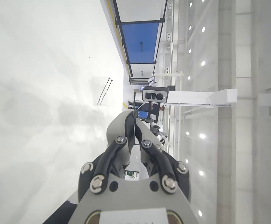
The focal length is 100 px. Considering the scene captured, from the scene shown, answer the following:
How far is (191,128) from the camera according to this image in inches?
159.90

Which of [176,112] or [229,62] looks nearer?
[229,62]

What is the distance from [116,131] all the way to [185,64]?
5.35m

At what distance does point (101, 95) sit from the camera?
1.241 ft

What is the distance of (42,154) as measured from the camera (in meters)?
0.16

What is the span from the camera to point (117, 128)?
10.4cm

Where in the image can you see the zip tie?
(105, 87)

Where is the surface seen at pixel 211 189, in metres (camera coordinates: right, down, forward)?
(2.459, 2.246, 2.942)

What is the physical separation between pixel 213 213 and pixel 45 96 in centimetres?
470.6

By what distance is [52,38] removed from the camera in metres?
0.16

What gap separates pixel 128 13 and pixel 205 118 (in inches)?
147.59

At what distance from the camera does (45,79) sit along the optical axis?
0.16 metres

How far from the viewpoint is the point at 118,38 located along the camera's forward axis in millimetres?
2086

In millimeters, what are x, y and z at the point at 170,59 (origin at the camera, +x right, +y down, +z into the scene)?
(1577, -2526, 4105)

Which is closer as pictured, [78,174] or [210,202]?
[78,174]

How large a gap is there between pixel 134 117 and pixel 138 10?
2529 mm

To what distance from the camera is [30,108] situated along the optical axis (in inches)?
5.43

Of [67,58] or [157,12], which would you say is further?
[157,12]
